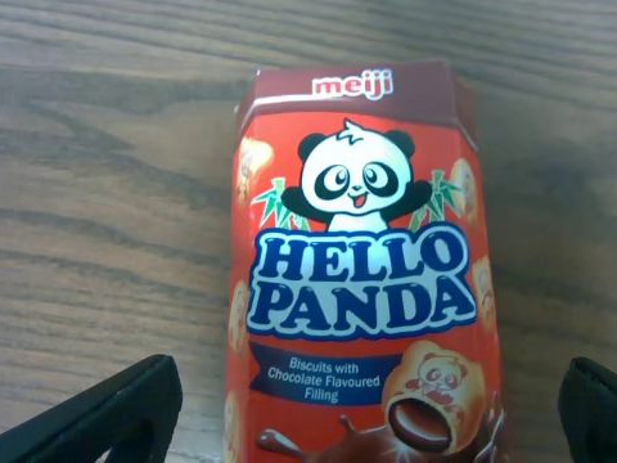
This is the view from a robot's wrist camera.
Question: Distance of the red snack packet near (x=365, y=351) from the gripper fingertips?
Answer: The gap between the jaw tips and the red snack packet near (x=365, y=351) is about 8 millimetres.

